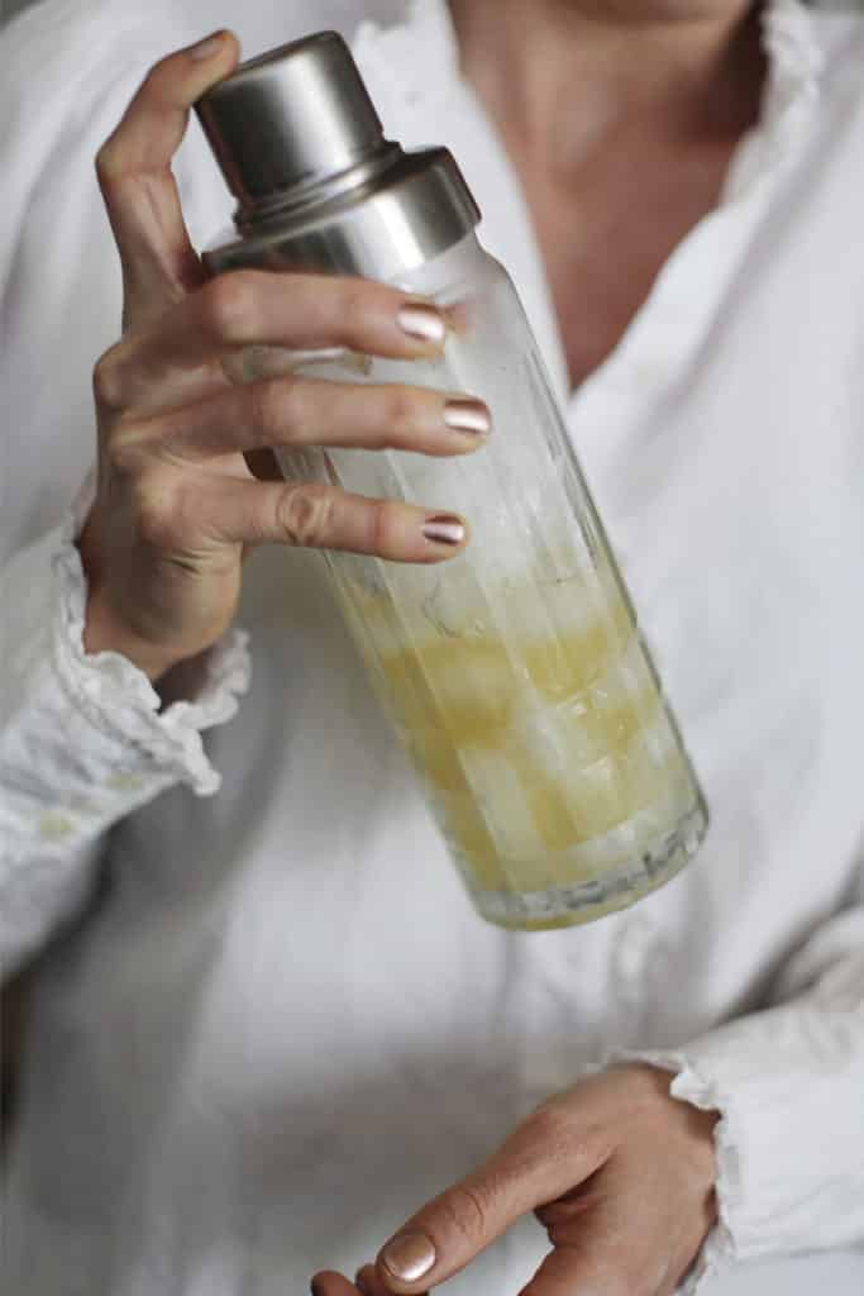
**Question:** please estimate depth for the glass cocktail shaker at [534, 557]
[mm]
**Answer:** approx. 579 mm

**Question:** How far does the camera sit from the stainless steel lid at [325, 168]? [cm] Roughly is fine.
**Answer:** approx. 52 cm

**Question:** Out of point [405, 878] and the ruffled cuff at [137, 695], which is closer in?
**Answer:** the ruffled cuff at [137, 695]

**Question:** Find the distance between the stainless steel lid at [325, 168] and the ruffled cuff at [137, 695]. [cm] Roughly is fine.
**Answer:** approx. 17 cm

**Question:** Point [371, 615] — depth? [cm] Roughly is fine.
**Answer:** approx. 59 cm

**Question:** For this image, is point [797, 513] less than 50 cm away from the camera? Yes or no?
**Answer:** no

